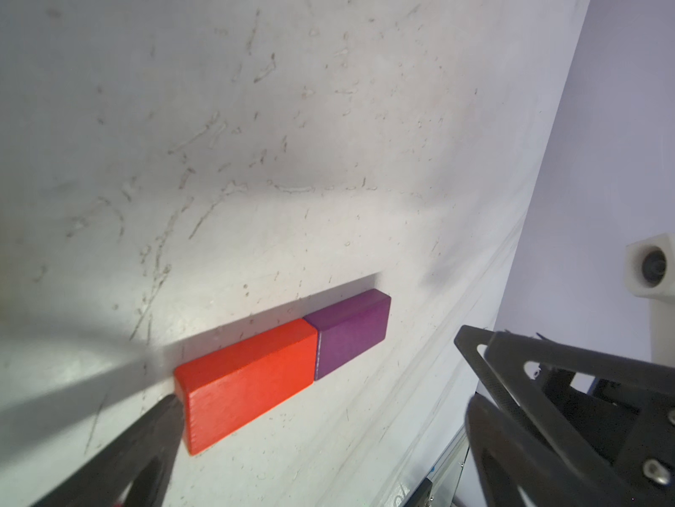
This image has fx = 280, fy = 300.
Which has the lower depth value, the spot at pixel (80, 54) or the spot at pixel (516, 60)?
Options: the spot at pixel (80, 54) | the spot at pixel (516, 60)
the spot at pixel (80, 54)
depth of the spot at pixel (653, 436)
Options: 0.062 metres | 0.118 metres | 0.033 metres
0.118 metres
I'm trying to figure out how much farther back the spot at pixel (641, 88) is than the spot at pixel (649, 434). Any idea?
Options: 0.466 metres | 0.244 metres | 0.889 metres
0.244 metres
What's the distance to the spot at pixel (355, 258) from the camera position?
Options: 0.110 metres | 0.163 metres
0.163 metres
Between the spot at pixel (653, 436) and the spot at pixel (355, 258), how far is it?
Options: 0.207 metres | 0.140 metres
0.140 metres
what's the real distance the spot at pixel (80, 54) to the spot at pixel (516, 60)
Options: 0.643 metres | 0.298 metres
0.298 metres
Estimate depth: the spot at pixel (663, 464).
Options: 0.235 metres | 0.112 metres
0.112 metres
